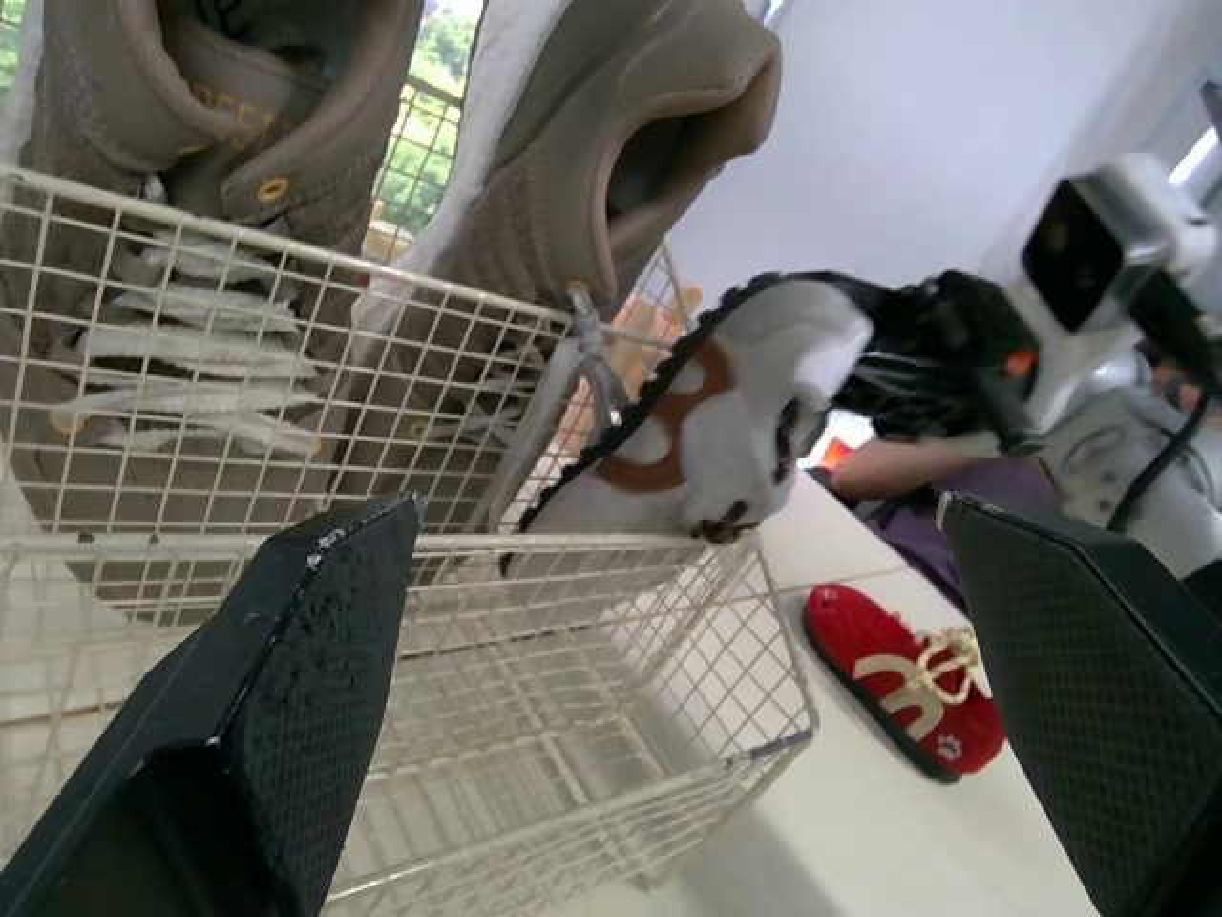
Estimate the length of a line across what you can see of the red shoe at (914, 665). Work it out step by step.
Physical span ≈ 8.0 cm
Edge pixels: (866, 708), (955, 629)
Span in the image = √((955 - 866)² + (708 - 629)²) = 119 px
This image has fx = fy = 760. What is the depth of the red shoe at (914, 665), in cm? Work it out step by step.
Depth = focal length · physical span / span in the image = 760 · 8.0 / 119 = 51.1 cm
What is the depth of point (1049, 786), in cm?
7.8
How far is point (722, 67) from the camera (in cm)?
21.2
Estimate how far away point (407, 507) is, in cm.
9.9
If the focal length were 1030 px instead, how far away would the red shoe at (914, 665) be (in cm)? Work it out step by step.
Depth = focal length · physical span / span in the image = 1030 · 8.0 / 119 = 69.2 cm
